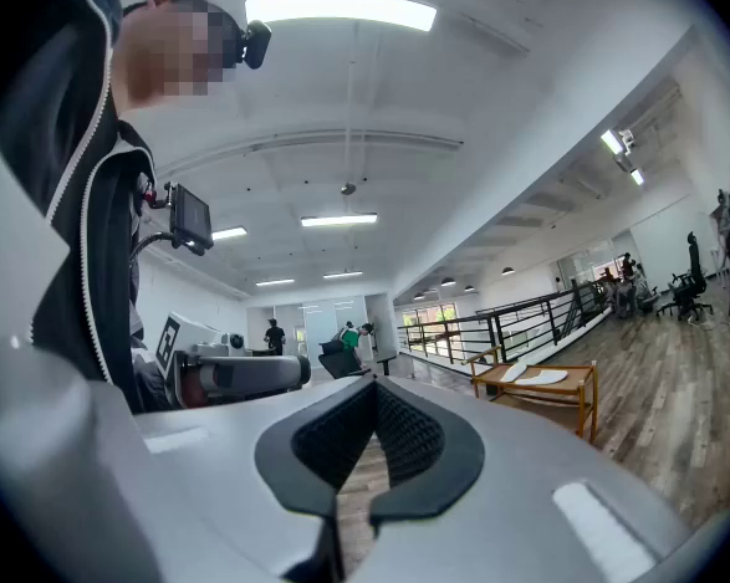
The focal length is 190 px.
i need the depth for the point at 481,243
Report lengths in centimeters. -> 587 centimeters.
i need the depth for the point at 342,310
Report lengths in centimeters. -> 652 centimeters.
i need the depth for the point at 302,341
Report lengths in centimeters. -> 628 centimeters.
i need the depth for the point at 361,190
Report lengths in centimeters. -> 328 centimeters.
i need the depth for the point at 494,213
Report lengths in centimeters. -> 183 centimeters.
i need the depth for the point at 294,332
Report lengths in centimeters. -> 630 centimeters.
